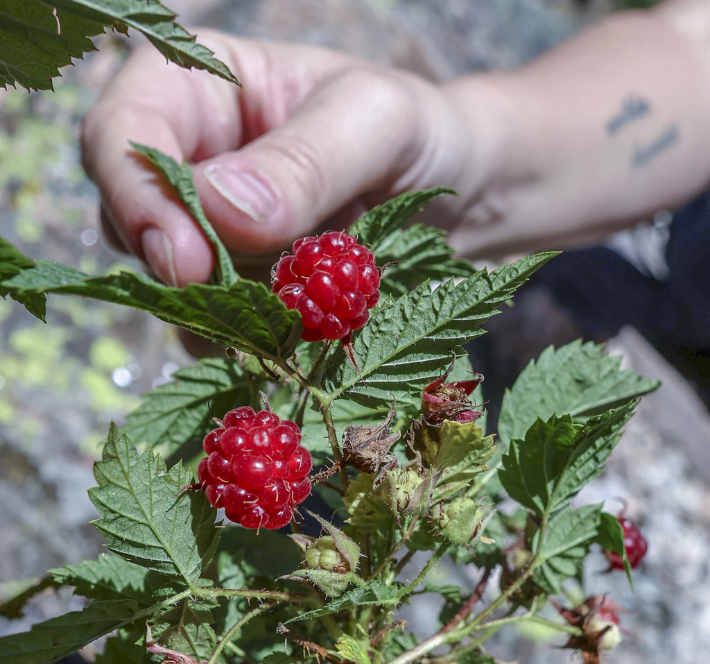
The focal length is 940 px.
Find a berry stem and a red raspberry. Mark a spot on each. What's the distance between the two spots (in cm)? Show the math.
Berry stem: at (333, 440), depth ~ 12.5 cm
Red raspberry: at (256, 468), depth ~ 12.5 cm
Difference across the image ~ 1.1 cm
Depth difference = 12.5 - 12.5 = 0.0 cm
Distance = sqrt(difference across the image**2 + depth difference**2) = sqrt(1.1**2 + 0.0**2) = 1.1 cm
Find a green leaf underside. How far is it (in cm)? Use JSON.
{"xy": [184, 305], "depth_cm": 11.6}
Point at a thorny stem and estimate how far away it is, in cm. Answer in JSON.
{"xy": [252, 595], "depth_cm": 12.7}
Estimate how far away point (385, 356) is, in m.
0.131
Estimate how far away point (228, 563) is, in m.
0.161
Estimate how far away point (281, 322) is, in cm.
12.2
